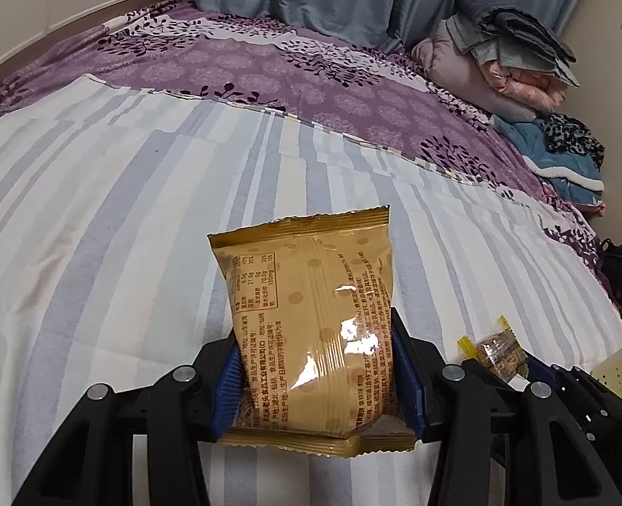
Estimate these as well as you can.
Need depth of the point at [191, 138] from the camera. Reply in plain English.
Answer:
The point at [191, 138] sits about 32.3cm away.
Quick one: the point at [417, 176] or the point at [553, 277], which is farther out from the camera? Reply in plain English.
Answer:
Looks like the point at [417, 176].
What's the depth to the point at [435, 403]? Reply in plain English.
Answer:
I'd say 6.8cm.
